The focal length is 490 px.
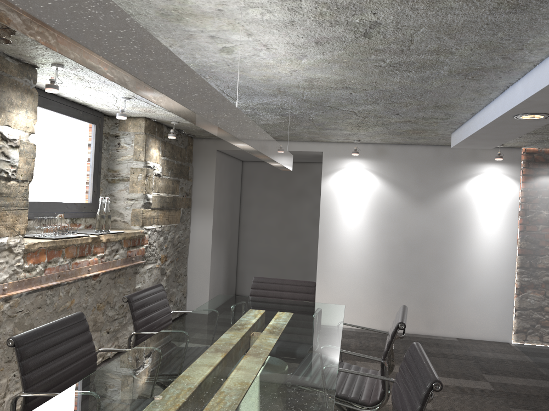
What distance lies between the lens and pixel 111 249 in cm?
402

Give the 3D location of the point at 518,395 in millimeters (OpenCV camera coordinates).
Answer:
(1891, 1476, 3775)

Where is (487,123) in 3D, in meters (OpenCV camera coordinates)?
(1.47, -0.57, 3.35)

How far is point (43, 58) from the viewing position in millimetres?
2790

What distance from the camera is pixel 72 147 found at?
410 centimetres

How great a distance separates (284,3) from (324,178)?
390 centimetres

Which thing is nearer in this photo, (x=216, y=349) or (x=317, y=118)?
(x=216, y=349)

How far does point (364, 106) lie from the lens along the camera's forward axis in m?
3.62

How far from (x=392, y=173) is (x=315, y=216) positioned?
1766mm

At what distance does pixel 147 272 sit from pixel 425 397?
3.63 meters

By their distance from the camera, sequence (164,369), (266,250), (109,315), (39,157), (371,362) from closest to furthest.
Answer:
1. (164,369)
2. (39,157)
3. (109,315)
4. (371,362)
5. (266,250)

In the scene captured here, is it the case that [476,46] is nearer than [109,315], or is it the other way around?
[476,46]

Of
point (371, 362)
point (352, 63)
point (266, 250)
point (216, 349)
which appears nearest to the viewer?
point (216, 349)

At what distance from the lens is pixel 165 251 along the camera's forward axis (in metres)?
5.20

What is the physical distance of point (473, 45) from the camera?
7.24 feet

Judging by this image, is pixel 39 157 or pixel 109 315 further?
pixel 109 315

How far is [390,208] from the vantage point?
18.2ft

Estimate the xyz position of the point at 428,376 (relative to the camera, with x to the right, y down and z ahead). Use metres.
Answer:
(0.52, 0.58, 1.64)

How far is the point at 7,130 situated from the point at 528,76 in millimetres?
2890

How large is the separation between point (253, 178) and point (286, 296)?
3.87 metres

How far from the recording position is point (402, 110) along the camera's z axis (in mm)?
3720

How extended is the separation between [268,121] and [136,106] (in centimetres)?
118

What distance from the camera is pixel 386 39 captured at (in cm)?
219
